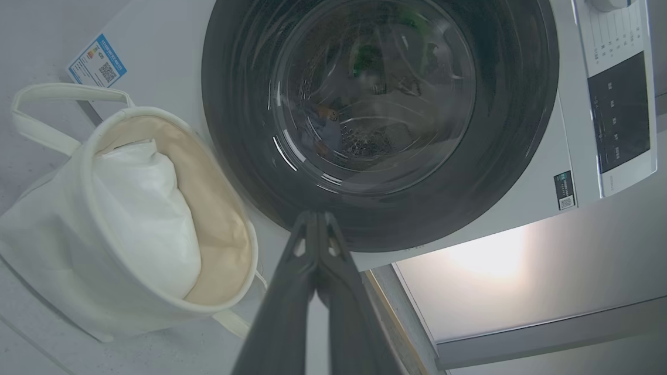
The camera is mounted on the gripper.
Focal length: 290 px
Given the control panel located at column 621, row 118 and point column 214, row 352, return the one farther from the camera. Point column 214, row 352.
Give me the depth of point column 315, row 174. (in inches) About 18.5 in.
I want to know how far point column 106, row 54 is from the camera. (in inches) About 16.4 in.
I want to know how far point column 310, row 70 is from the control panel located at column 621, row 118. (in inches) About 17.5 in.
